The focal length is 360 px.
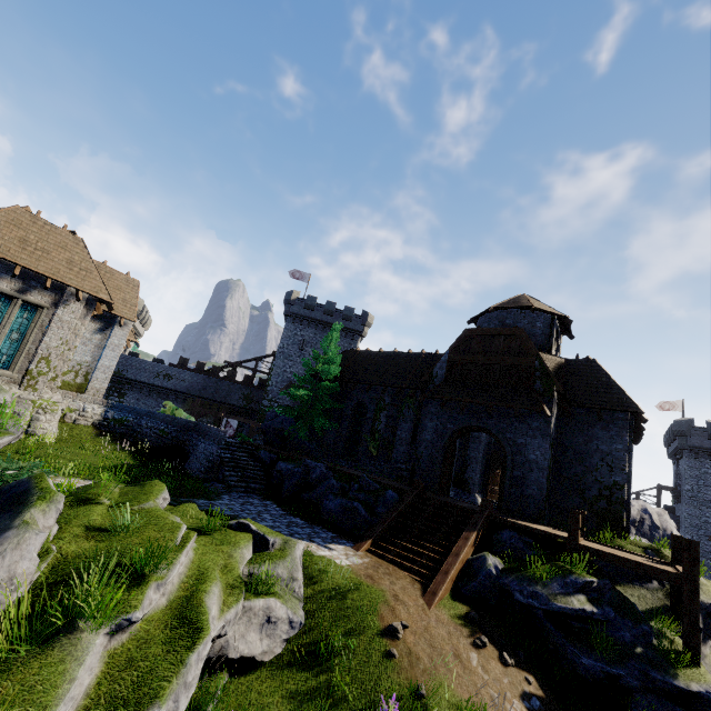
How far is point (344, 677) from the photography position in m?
7.55

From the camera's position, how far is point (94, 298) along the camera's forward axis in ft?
65.0

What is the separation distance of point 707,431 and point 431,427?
128ft

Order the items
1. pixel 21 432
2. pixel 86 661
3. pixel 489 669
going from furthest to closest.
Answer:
pixel 21 432 → pixel 489 669 → pixel 86 661

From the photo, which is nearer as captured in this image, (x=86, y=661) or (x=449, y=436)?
(x=86, y=661)

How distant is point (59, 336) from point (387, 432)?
1940 cm

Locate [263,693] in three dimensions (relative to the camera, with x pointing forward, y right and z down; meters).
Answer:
(6.98, -1.80, 6.64)

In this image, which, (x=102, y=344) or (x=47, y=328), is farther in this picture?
(x=102, y=344)

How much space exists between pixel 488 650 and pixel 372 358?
20.4m

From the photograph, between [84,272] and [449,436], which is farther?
[84,272]

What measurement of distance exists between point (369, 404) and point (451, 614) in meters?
16.2

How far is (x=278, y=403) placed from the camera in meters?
43.2

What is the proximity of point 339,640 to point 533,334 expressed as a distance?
18.9 m

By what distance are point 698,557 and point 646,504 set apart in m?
14.6

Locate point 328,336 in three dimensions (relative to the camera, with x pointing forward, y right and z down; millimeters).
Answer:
(26000, -1991, -1422)

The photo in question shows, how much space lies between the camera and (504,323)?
73.0ft

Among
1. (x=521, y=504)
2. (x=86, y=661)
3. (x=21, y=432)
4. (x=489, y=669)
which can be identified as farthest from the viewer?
(x=521, y=504)

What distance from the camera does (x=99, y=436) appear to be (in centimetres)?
2019

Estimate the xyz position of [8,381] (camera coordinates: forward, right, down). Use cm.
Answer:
(1714, -1674, 126)

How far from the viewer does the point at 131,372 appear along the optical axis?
4184cm

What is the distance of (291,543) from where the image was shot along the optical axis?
10.1 metres

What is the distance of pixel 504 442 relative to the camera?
16703 millimetres

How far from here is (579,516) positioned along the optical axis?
12336 mm
